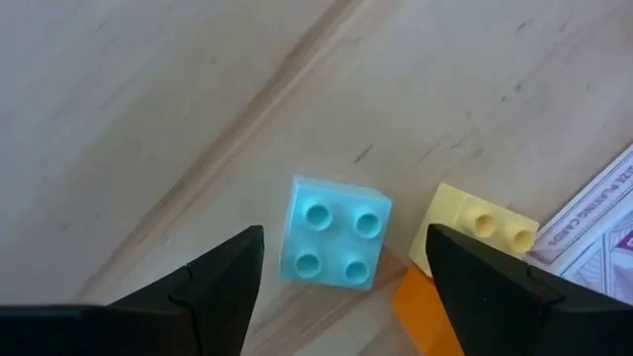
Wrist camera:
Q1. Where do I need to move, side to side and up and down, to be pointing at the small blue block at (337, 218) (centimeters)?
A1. Left: 0.4cm and up: 1.0cm

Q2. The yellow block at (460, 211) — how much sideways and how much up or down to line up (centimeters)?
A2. Right: 3.7cm and up: 0.9cm

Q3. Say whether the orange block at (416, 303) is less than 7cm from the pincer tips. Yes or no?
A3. Yes

